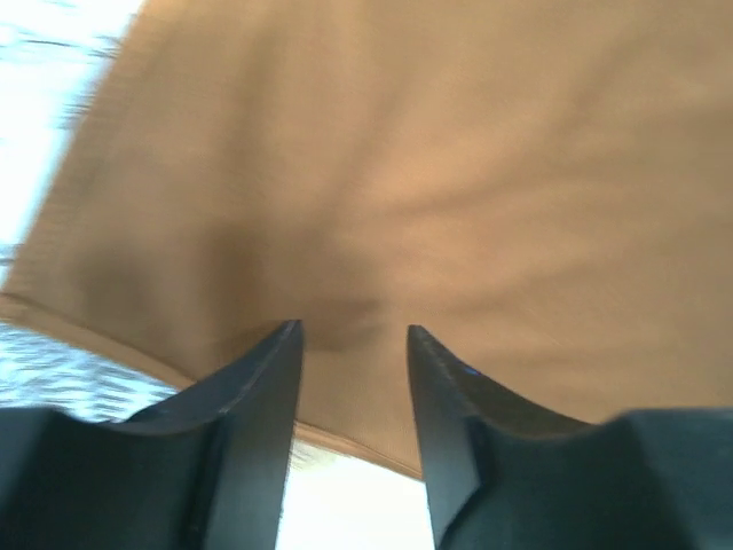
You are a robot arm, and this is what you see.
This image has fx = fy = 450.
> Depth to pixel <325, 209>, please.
About 0.147 m
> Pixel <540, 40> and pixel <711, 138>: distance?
About 0.090 m
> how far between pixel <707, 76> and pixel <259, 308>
About 0.182 m
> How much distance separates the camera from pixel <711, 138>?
About 0.174 m
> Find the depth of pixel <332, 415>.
About 0.185 m
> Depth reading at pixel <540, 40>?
About 0.142 m
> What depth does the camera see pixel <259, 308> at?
About 0.156 m
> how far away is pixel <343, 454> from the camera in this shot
About 0.196 m
